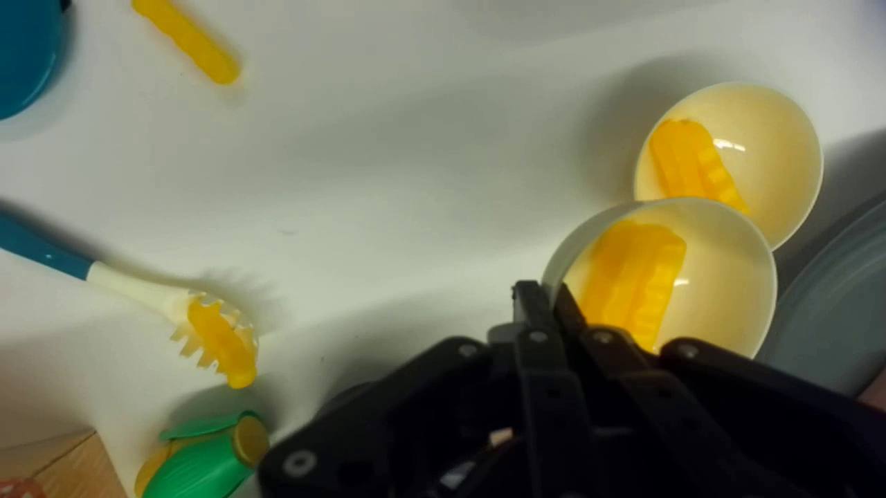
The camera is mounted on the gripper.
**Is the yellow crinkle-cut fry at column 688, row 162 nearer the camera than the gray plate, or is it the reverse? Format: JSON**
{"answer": "yellow crinkle-cut fry"}

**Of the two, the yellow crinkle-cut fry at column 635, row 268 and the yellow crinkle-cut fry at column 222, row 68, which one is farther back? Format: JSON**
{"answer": "yellow crinkle-cut fry at column 222, row 68"}

